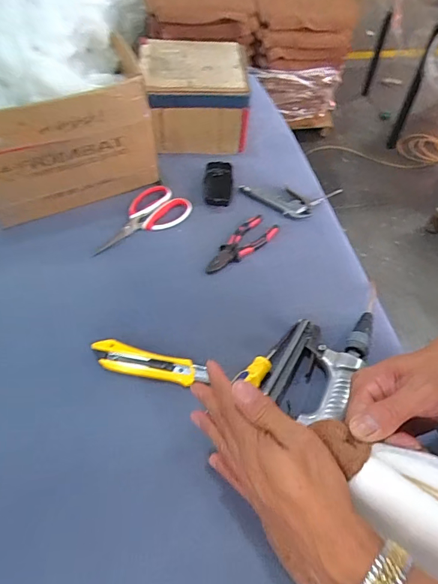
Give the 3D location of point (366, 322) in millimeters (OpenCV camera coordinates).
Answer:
(208, 43, 528)

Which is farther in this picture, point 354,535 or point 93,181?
point 93,181

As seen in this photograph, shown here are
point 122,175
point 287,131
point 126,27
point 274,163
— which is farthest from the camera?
point 126,27

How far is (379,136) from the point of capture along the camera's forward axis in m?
2.175

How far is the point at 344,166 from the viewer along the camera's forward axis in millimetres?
2034

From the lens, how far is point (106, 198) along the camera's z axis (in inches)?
27.08

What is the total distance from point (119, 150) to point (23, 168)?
0.150 meters

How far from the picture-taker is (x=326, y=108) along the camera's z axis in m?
2.054

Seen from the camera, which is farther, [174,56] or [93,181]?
[174,56]

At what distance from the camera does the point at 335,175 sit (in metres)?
1.985

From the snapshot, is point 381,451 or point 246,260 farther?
point 246,260

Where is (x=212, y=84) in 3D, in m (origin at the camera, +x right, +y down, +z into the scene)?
(-0.012, -0.391, 0.707)

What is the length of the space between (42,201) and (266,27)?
4.994ft

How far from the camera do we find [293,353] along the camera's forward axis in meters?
0.497

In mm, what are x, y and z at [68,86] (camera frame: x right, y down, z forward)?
(-224, -306, 559)

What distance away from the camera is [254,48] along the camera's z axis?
1.672 metres

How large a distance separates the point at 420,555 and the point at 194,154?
0.731 meters

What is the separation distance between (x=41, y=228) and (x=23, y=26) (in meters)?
0.290

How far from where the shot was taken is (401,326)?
144.5 cm

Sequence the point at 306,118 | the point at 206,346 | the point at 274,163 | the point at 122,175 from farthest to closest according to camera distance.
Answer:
the point at 306,118 → the point at 274,163 → the point at 122,175 → the point at 206,346

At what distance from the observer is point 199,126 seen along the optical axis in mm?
737

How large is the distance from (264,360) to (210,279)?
0.160m

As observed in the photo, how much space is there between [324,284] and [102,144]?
41.9cm
